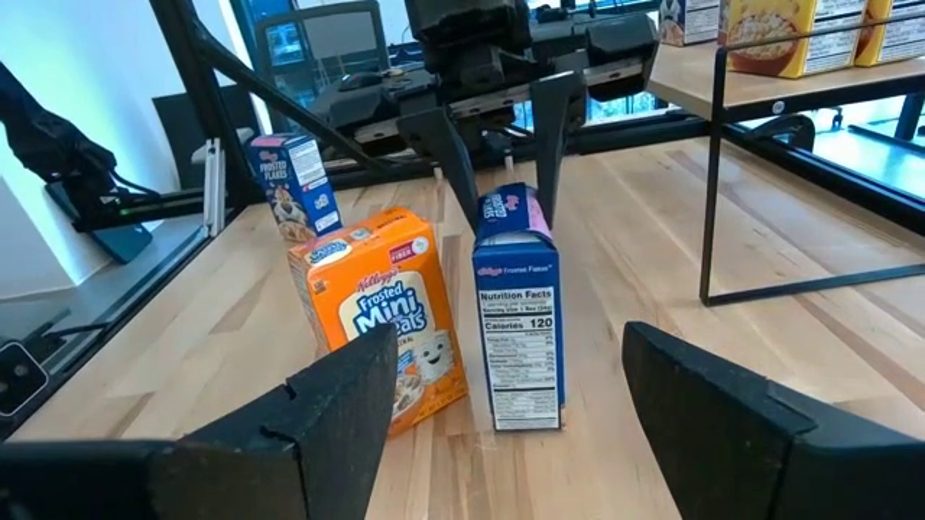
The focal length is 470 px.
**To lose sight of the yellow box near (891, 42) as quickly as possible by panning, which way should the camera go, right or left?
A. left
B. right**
A.

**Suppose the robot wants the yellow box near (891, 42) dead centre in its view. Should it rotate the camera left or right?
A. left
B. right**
B.

